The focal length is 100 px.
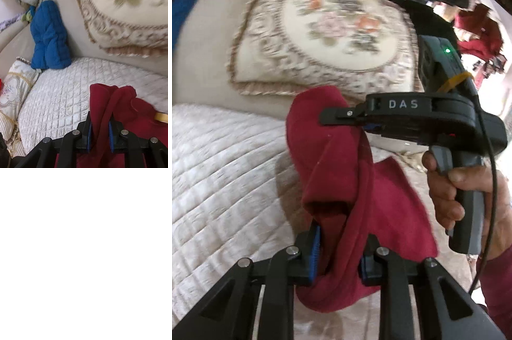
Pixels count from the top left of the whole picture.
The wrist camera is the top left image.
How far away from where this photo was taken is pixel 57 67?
55.1cm

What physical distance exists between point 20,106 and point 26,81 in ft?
0.576

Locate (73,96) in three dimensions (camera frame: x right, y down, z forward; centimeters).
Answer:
(-3.9, 4.7, 35.4)

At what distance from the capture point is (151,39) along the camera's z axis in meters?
0.129

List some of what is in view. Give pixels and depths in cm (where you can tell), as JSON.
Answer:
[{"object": "striped cream pillow", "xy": [4, 107]}, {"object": "blue quilted cloth", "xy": [48, 37], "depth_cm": 48.1}]

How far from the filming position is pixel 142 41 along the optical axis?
0.493 ft

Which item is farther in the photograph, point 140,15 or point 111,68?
point 111,68

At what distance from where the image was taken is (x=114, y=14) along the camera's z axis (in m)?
0.149

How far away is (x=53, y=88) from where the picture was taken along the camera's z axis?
0.465 m

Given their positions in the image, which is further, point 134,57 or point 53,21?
point 53,21

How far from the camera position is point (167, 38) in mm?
100

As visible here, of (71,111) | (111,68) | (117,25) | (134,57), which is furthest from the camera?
(111,68)

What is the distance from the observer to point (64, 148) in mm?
58

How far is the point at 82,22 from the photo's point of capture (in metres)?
0.352

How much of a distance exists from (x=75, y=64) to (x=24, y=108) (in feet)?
1.391

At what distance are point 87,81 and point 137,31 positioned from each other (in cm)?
26.1

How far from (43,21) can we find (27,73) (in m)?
0.385

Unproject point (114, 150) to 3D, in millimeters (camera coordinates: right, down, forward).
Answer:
(21, 51, 58)
